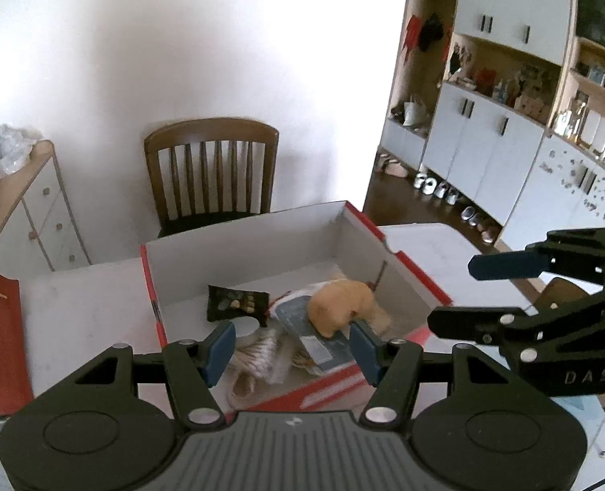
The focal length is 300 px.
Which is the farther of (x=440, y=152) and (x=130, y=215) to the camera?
(x=440, y=152)

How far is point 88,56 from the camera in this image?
1.947 ft

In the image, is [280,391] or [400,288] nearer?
[280,391]

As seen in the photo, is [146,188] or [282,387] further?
[146,188]

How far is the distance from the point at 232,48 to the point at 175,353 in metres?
0.968

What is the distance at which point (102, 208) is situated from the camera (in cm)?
92.2

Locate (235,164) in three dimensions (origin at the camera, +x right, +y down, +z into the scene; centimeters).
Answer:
(-23.2, -28.7, 101.3)

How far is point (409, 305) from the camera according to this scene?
0.334 meters

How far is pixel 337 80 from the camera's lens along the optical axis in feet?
3.228

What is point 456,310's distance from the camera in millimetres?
131

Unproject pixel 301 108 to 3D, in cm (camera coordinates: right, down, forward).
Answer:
(-0.2, -49.5, 100.9)

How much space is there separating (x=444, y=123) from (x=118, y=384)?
2.575 meters

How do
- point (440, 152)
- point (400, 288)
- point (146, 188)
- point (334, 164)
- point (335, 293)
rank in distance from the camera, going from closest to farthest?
point (335, 293), point (400, 288), point (146, 188), point (334, 164), point (440, 152)

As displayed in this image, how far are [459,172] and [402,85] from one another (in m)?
1.098

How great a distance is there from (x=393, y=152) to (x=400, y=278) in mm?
2699

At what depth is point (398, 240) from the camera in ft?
1.761

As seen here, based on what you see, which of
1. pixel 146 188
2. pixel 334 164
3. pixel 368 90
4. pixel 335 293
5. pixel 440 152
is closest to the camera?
pixel 335 293

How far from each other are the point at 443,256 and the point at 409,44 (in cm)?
266.0

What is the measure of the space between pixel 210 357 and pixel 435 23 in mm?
3129

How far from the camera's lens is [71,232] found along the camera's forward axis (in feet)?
2.761

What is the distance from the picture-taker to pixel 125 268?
0.401 meters

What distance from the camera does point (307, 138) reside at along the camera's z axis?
110.0 centimetres

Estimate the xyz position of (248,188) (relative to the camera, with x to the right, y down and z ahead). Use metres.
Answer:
(-0.194, -0.205, 1.065)
